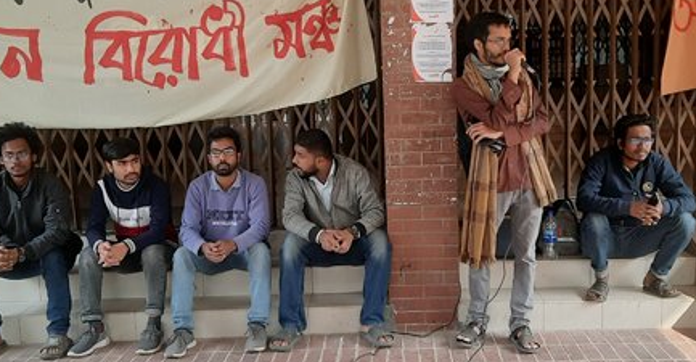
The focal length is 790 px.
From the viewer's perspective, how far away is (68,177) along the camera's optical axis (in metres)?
6.30

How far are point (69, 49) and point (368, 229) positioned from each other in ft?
8.72

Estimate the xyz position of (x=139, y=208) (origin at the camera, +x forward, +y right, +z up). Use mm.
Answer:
(5597, -1463, -195)

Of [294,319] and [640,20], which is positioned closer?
[294,319]

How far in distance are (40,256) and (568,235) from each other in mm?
3872

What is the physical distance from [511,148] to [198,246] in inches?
85.4

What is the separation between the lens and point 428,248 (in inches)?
215

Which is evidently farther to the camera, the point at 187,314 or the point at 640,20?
the point at 640,20

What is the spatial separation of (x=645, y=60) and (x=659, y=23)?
14.3 inches

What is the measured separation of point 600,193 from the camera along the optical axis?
5.63 meters

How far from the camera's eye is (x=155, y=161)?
648 centimetres

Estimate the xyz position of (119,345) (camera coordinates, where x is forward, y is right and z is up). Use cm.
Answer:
(545, -157, -113)

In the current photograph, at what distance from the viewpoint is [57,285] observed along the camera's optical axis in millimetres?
5414

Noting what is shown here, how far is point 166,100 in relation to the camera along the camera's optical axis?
6.03m

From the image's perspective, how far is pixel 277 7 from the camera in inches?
231

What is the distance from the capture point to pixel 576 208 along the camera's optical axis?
588cm

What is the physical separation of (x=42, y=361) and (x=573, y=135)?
4.31 metres

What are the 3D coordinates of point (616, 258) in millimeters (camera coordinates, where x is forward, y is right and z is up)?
(5700, 1961, -564)

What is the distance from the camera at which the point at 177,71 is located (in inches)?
236

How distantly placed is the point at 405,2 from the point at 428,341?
2.26 meters
